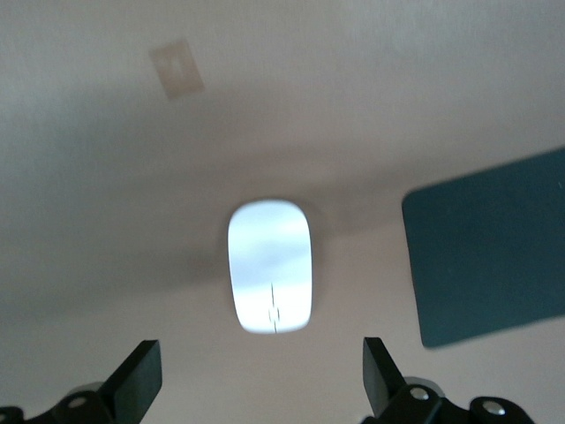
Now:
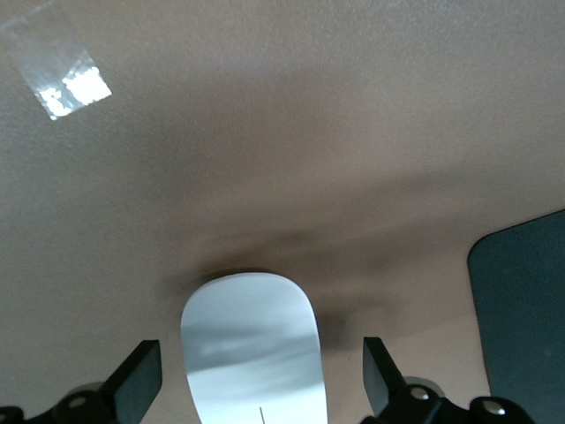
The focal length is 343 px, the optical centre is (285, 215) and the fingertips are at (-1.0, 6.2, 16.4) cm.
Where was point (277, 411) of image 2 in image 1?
[282, 291]
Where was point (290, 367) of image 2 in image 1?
[292, 262]
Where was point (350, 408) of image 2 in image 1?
[327, 296]
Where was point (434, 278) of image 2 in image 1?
[382, 214]
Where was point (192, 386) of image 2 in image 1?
[231, 275]
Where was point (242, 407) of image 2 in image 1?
[260, 287]
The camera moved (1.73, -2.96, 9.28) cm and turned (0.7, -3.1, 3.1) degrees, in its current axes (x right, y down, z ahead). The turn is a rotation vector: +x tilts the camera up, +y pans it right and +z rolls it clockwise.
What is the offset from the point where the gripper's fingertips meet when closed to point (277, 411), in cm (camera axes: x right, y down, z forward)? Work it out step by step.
In image 1: (282, 291)
Lens distortion: small
Corrected for the turn = (282, 291) rotated by (-0.7, 3.1, -3.1) degrees = (305, 295)
Disparity in y = 295 - 411 = -116 px
Pixels from centre = 295 - 215 = 80 px
Depth = (focal length * move down - pixels from centre * move ahead) / disparity = (343 * (-2.96) - 80 * 9.28) / (-116) = (-1015.28 - 742.4) / (-116) = -1757.68 / (-116) = 15.2 cm
Right of the camera = (x - centre x) * depth / focal length = (277 - 285) * 15.2 / 343 = -0.4 cm
Down from the camera = (y - centre y) * depth / focal length = (411 - 215) * 15.2 / 343 = 8.7 cm
Offset = (right, down, depth) - fingertips = (-0.4, 8.7, 15.2) - (-1.0, 6.2, 16.4) = (0.6, 2.5, -1.2) cm
Between the fingers? no
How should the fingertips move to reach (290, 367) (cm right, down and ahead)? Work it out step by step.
In image 1: (292, 262)
Lens distortion: small
Corrected for the turn = (292, 262) rotated by (-0.7, 3.1, -3.1) degrees = (313, 265)
Disparity in y = 265 - 367 = -102 px
Pixels from centre = 265 - 215 = 50 px
Depth = (focal length * move down - pixels from centre * move ahead) / disparity = (343 * (-2.96) - 50 * 9.28) / (-102) = (-1015.28 - 464) / (-102) = -1479.28 / (-102) = 14.5 cm
Right of the camera = (x - centre x) * depth / focal length = (290 - 285) * 14.5 / 343 = 0.2 cm
Down from the camera = (y - centre y) * depth / focal length = (367 - 215) * 14.5 / 343 = 6.4 cm
Offset = (right, down, depth) - fingertips = (0.2, 6.4, 14.5) - (-1.0, 6.2, 16.4) = (1.2, 0.2, -1.9) cm
Between the fingers? yes
